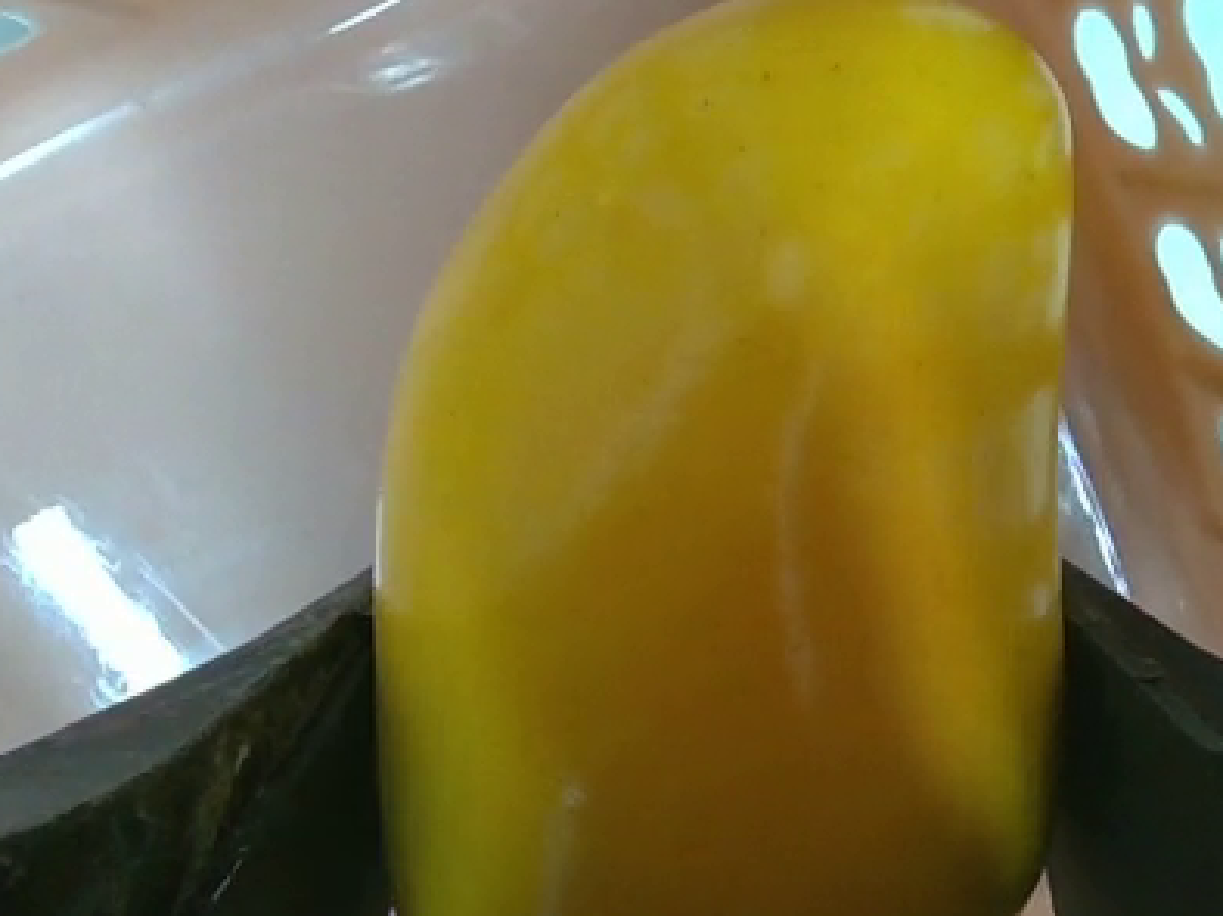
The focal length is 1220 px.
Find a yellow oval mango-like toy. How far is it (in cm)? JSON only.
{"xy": [715, 572], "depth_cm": 11.1}
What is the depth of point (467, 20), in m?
0.14
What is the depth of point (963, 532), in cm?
11.1
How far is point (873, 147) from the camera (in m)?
0.11
